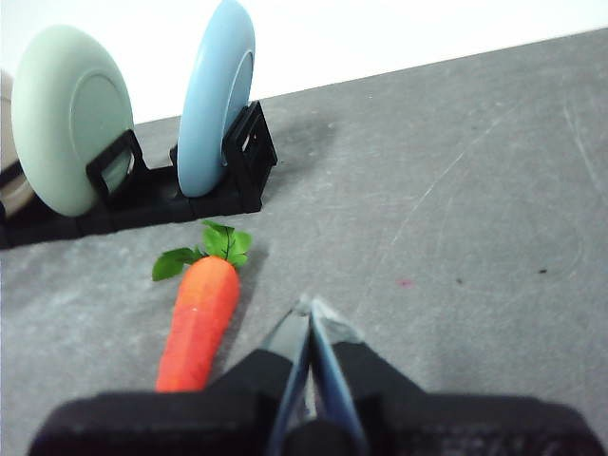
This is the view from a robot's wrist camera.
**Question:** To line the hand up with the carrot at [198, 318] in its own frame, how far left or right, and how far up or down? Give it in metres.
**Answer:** To center the carrot at [198, 318] on the tool axis, the gripper moves 0.074 m to the left and 0.085 m down.

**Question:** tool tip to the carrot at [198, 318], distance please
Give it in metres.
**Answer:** The carrot at [198, 318] is located 0.167 m from the end effector's fingertips.

